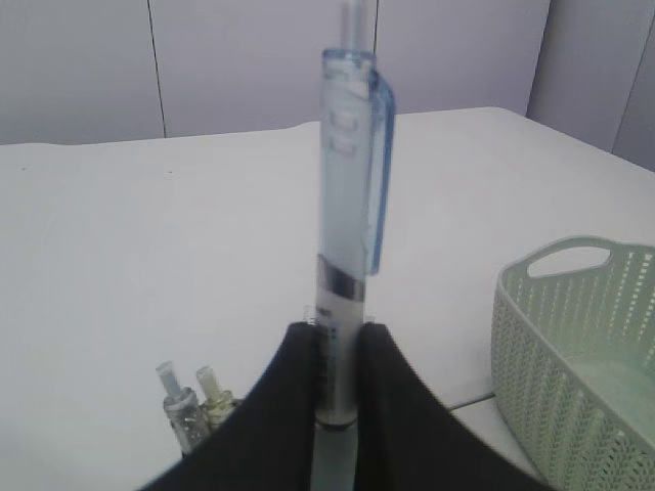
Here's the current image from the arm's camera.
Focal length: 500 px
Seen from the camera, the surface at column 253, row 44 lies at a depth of 87.0 cm.
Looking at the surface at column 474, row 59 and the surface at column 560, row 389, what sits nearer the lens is the surface at column 560, row 389.
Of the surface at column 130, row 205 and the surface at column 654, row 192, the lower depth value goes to the surface at column 130, row 205.
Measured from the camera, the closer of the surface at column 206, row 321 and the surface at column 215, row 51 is the surface at column 206, row 321.
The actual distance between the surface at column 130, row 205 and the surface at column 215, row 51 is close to 40.4 cm.
